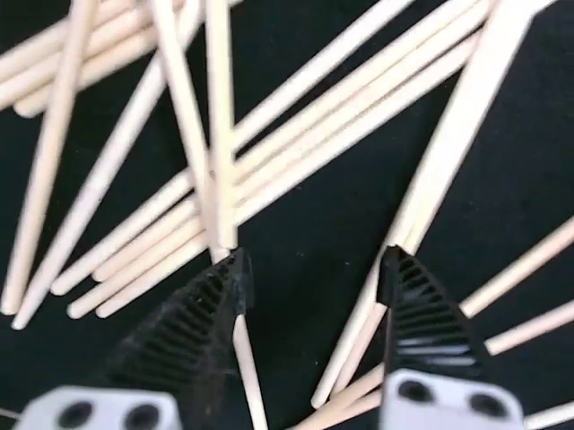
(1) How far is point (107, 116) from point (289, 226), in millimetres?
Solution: 70
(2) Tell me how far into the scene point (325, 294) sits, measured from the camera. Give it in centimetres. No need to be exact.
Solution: 16
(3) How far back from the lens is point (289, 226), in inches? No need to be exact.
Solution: 6
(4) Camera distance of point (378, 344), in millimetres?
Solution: 165
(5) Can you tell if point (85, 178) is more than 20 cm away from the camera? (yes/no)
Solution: no
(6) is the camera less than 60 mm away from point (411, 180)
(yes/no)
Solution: no
